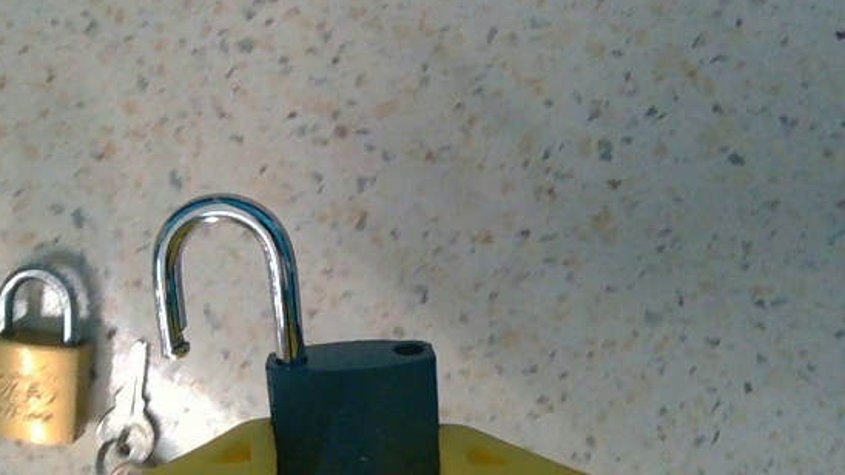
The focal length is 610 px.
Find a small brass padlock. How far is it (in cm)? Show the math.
Location: (34, 370)
Edges: (36, 266), (36, 443)
Size in the image = 443 − 266 = 177 px
Actual size ≈ 4.2 cm
Depth = focal length × actual size ÷ size in the image = 610 × 4.2 ÷ 177 = 14.5 cm
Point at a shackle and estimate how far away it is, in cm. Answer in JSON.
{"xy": [213, 208], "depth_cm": 8.7}
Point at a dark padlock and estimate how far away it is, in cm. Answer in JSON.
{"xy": [353, 404], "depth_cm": 8.4}
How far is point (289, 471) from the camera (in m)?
0.09
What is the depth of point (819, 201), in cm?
13.1
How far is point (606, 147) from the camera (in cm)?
13.3
